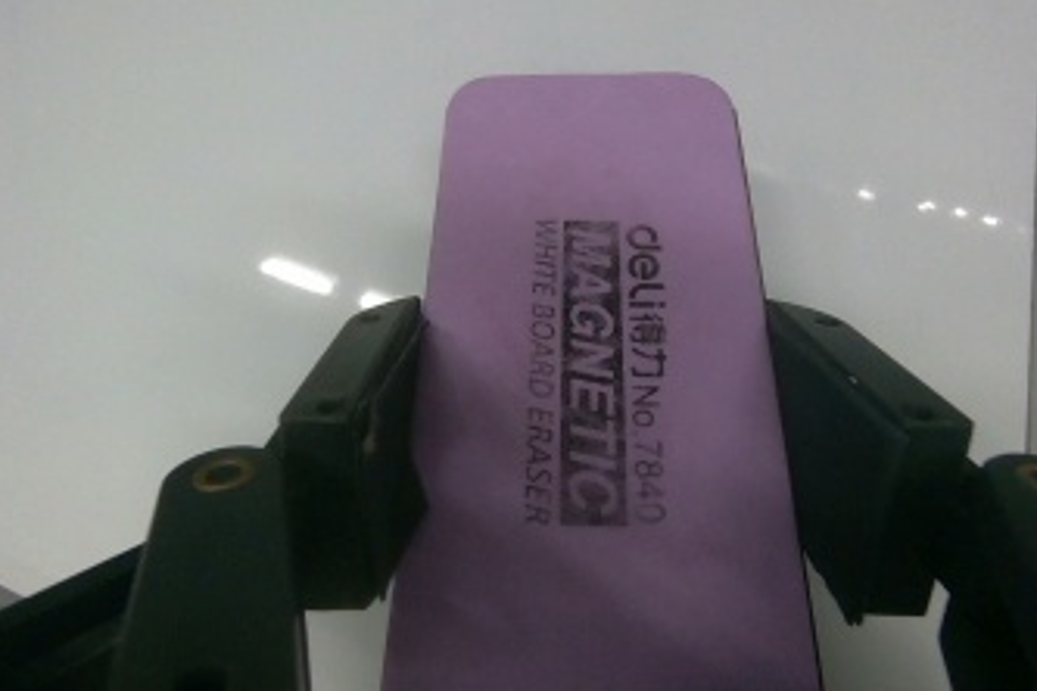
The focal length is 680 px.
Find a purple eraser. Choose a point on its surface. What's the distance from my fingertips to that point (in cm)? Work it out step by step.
Where the fingertips would meet: at (575, 356), depth ≈ 11.2 cm
Purple eraser: at (602, 564), depth ≈ 7.4 cm
Forward = object depth - fingertip depth = 7.4 - 11.2 = -3.8 cm
Right of the fingertips ≈ 0.0 cm
Down from the fingertips ≈ 2.0 cm
Total distance = √(forward² + right² + down²) = √((-3.8)² + 0.0² + 2.0²) = 4.3 cm
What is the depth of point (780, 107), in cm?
16.1
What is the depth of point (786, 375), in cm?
8.0
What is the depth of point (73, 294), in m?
0.150
